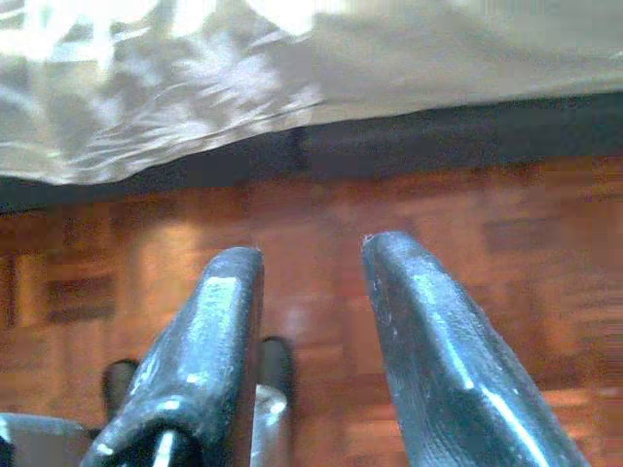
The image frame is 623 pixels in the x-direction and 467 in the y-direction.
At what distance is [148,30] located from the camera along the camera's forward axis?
0.997 ft

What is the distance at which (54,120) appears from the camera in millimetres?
364

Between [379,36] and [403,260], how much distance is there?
294mm

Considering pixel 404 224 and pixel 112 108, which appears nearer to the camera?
pixel 112 108

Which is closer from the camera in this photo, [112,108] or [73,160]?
[112,108]

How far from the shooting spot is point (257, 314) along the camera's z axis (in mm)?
77

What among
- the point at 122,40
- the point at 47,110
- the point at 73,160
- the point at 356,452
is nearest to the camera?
the point at 122,40

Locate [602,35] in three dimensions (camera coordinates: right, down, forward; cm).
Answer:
(25.4, -17.2, 33.7)

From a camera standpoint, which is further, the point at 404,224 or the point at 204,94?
the point at 404,224

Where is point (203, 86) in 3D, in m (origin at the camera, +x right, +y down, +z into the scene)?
(-0.099, -0.135, 0.358)

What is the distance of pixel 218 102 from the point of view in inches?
15.12

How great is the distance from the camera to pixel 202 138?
441 millimetres

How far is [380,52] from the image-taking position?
0.330m

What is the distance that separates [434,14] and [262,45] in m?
0.140

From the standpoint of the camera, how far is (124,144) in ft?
1.355

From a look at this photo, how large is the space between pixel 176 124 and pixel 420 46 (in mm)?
250

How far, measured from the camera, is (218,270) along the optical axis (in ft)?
0.240

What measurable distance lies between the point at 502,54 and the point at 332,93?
15.7cm

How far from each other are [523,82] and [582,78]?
64 millimetres

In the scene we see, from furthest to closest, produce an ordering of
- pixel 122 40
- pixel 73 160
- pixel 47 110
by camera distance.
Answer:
pixel 73 160, pixel 47 110, pixel 122 40

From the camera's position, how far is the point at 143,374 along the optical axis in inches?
2.30

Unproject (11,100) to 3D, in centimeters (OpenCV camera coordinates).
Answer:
(-26.7, -11.7, 34.4)

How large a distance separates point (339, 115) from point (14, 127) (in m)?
0.324
